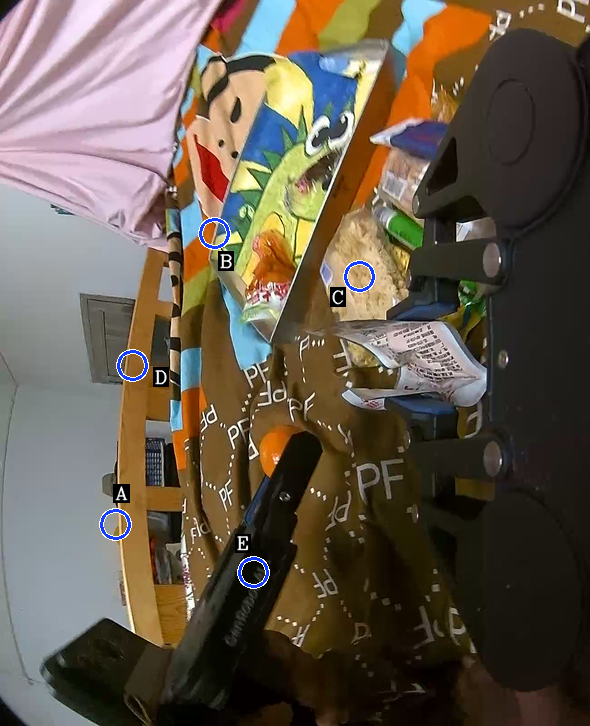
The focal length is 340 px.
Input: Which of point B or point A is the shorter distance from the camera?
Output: Point B sits closer.
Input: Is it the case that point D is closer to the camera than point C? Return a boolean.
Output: False
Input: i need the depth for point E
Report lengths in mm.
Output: It's about 101 mm away.
